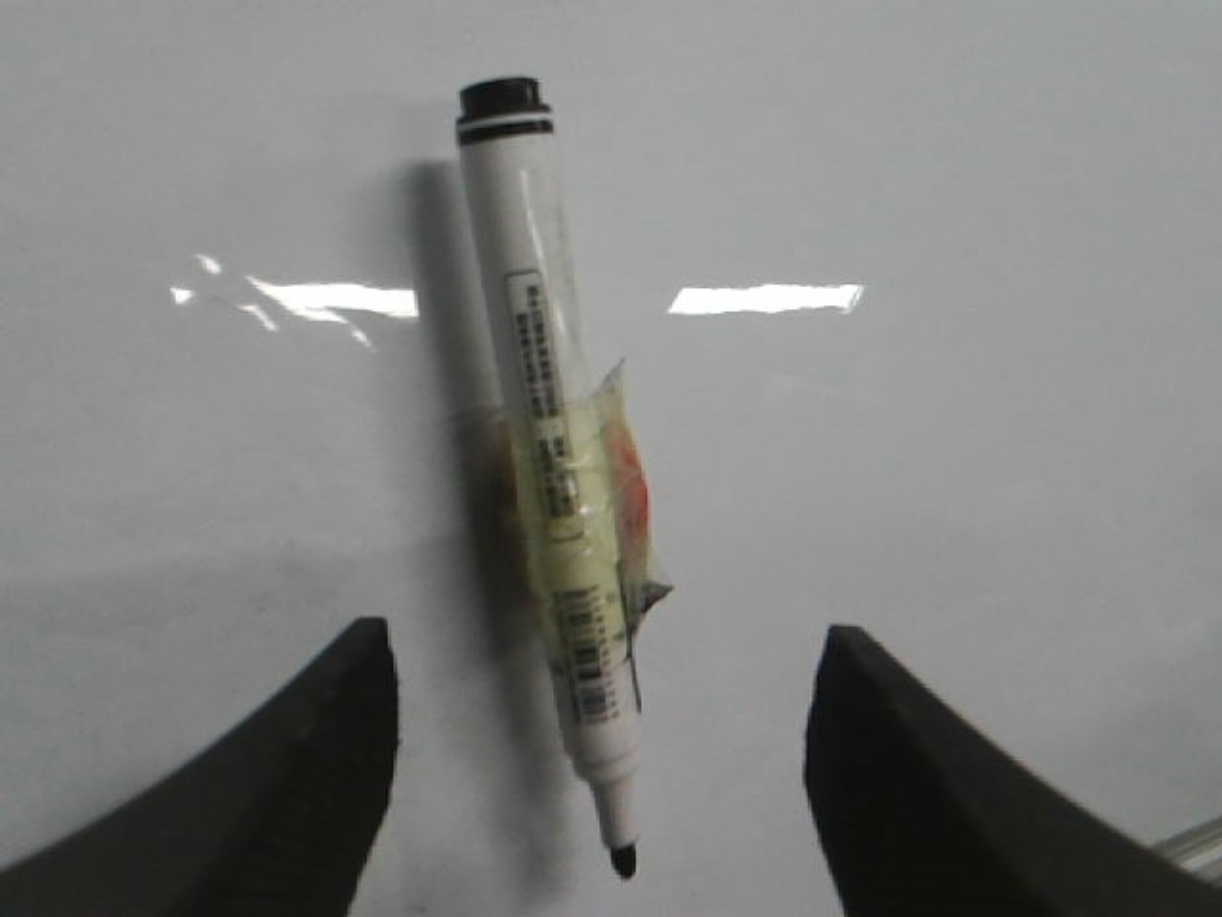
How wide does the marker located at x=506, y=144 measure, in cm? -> 1.6
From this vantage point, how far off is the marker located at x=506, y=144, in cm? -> 14.8
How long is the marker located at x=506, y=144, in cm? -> 14.1
